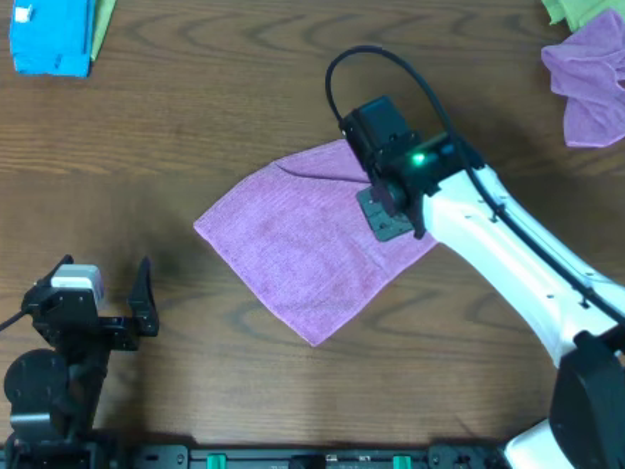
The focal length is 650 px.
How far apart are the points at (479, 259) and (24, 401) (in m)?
0.408
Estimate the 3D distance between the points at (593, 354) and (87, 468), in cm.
45.8
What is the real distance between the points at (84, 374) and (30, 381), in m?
0.085
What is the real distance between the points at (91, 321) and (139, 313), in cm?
5.2
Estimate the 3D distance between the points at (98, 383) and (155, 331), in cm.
8.8
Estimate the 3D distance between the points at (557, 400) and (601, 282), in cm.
8.9
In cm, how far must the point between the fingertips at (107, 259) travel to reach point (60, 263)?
5.2
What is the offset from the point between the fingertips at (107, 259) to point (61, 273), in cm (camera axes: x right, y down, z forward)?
-5.2, 1.6, -0.5
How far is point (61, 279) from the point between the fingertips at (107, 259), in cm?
5.6
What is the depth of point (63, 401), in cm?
58.5
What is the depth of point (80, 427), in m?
0.636
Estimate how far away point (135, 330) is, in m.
0.728
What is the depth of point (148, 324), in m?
0.718
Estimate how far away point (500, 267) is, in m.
0.498
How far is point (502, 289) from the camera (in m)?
0.514
